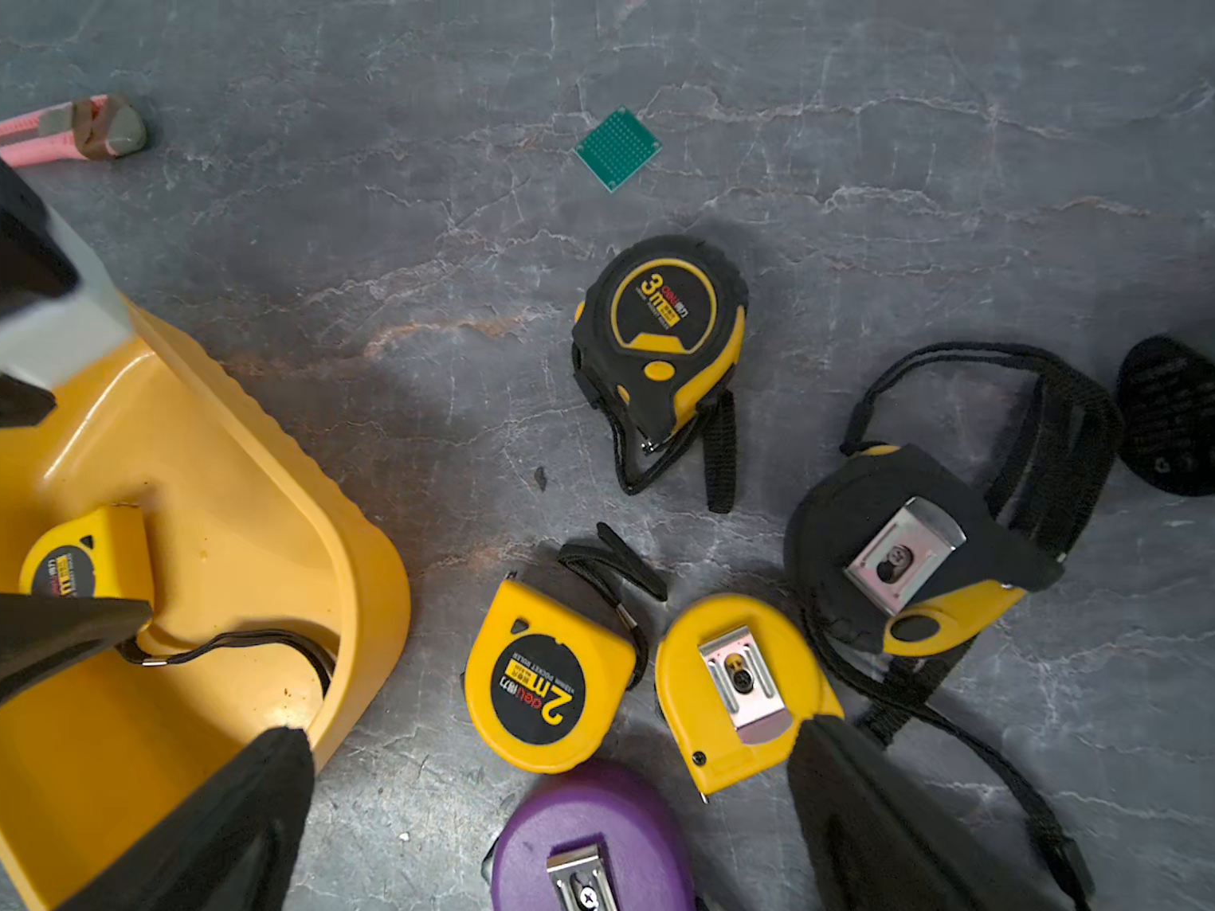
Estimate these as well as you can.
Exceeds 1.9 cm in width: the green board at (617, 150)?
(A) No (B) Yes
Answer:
B
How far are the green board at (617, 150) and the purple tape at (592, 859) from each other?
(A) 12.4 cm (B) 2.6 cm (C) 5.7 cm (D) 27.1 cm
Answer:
D
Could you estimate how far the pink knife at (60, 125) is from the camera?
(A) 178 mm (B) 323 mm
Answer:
B
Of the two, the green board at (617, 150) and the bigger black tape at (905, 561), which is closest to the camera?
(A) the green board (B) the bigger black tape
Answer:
B
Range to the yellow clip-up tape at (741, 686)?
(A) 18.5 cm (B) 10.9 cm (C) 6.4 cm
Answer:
A
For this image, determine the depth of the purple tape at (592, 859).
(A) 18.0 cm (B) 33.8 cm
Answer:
A
